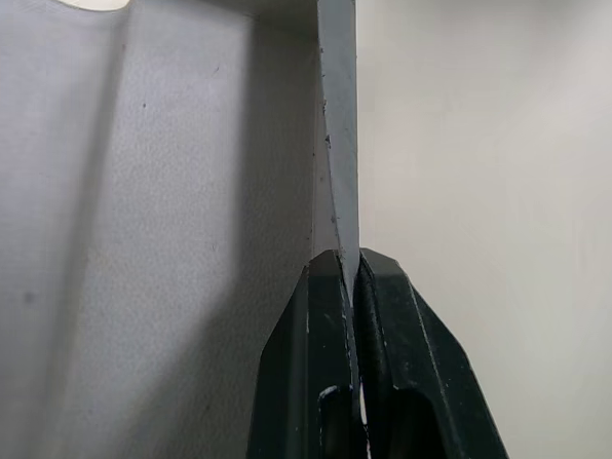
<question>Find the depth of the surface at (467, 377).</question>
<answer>Approximately 2.4 inches</answer>
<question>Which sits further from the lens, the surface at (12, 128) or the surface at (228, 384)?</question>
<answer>The surface at (12, 128)</answer>
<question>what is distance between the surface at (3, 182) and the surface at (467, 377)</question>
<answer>Approximately 4.8 inches</answer>
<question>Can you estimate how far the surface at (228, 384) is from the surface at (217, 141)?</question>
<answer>Approximately 2.7 inches</answer>
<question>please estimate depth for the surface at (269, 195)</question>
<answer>Approximately 4.4 inches</answer>
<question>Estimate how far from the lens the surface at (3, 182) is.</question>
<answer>Approximately 4.3 inches</answer>
